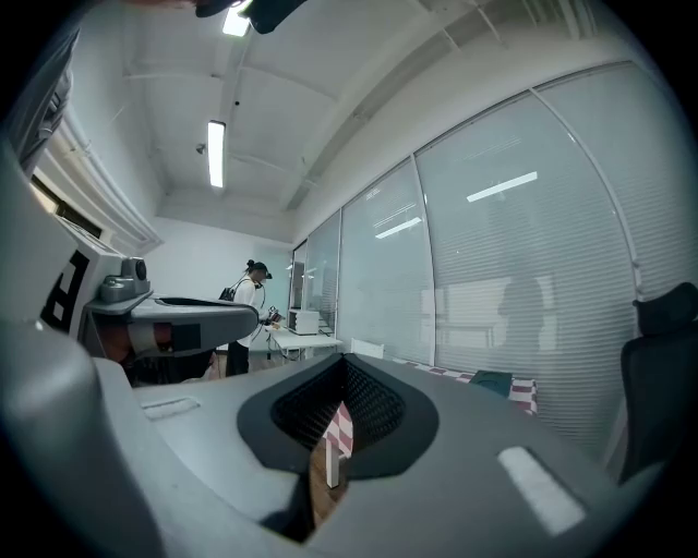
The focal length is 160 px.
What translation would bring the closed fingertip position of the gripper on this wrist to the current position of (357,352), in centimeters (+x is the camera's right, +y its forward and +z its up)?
(6.5, 107.9, -53.0)

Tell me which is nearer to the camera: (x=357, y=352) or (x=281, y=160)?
(x=357, y=352)

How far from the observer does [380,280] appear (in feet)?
4.20

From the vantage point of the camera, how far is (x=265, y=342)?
8.708 ft

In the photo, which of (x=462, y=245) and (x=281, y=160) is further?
(x=281, y=160)

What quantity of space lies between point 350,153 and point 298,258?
210.0 cm

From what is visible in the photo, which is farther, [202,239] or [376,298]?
[202,239]

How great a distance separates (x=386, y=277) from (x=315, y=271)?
1267 mm

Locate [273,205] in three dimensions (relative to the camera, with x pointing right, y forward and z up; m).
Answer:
(-1.692, 3.304, 1.567)

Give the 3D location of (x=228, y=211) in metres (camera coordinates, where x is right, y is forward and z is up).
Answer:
(-2.419, 2.742, 1.282)

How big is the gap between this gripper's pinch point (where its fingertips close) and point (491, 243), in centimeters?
94.0

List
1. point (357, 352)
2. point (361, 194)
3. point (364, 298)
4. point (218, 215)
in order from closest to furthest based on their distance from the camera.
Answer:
point (357, 352) < point (364, 298) < point (361, 194) < point (218, 215)

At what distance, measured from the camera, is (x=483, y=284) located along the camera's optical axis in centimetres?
69.0

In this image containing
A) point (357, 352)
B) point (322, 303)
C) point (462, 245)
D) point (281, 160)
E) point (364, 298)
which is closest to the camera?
point (462, 245)

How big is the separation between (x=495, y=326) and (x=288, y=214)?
3908 mm

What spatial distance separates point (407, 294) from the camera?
105.8 cm

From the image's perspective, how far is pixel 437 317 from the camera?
2.855 ft

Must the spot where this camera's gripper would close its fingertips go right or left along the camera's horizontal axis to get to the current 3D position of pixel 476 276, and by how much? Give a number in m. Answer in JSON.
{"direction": "right", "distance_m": 0.657}

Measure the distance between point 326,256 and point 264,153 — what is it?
1989mm

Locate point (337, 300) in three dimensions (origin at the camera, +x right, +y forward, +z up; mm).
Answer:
(-126, 1713, -255)

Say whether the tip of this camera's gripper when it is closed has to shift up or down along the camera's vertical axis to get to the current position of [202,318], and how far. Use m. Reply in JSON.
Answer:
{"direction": "up", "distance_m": 0.025}

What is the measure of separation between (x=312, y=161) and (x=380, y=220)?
1.74 metres

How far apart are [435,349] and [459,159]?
1.19 metres

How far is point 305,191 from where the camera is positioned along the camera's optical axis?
306.5cm

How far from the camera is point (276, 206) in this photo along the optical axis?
131.77 inches

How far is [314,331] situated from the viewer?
172.0 cm

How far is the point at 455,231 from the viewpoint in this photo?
2.755 feet
